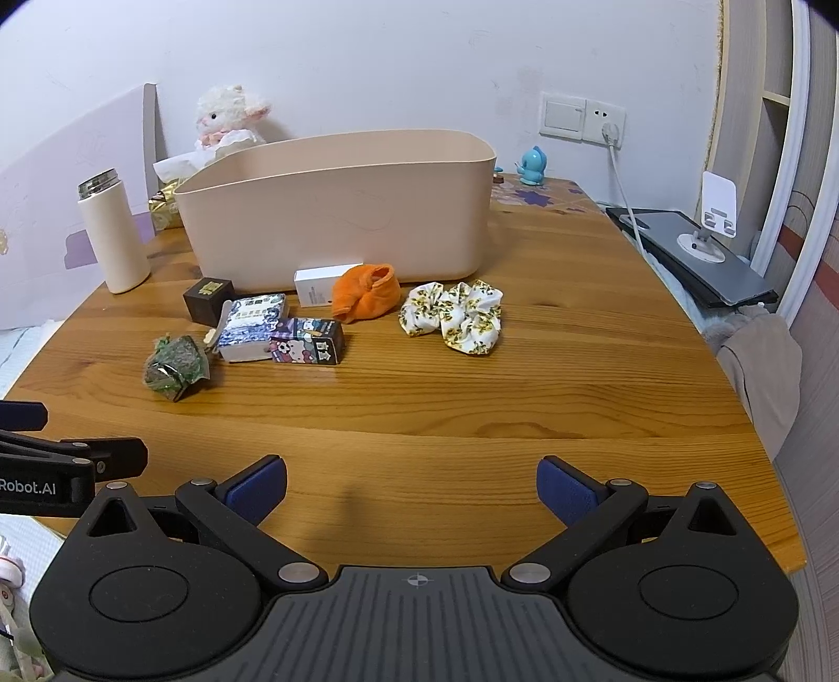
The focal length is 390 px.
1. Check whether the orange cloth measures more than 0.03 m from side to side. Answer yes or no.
Yes.
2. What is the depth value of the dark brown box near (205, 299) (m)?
Roughly 0.289 m.
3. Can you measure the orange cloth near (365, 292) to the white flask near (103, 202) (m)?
Roughly 0.331 m.
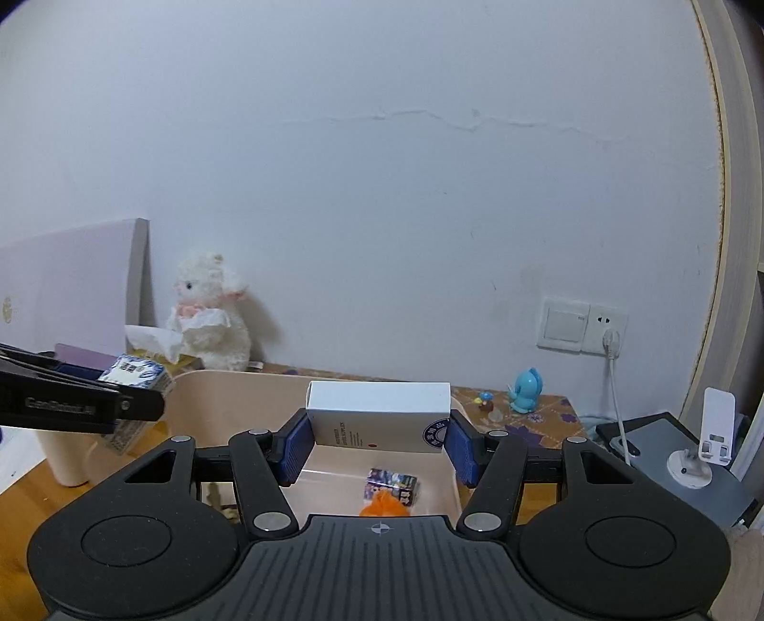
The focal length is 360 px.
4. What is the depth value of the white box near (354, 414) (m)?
Roughly 0.121 m.
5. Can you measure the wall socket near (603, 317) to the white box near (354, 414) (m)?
Roughly 0.547 m.
